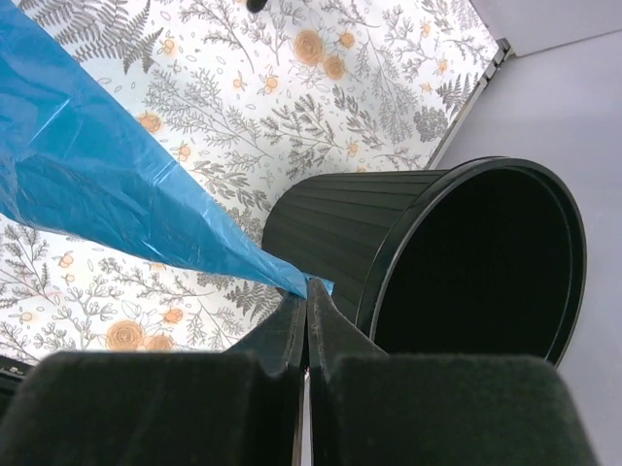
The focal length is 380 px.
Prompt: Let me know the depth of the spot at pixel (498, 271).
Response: 0.404 m.

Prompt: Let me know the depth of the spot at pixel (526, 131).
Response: 0.532 m.

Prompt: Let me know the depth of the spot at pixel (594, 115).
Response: 0.466 m.

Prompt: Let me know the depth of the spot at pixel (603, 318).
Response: 0.354 m.

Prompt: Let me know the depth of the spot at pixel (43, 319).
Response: 0.394 m.

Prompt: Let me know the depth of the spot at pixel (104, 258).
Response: 0.408 m.

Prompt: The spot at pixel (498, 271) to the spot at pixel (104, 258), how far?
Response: 0.421 m.

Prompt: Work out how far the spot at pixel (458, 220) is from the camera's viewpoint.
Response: 0.423 m.

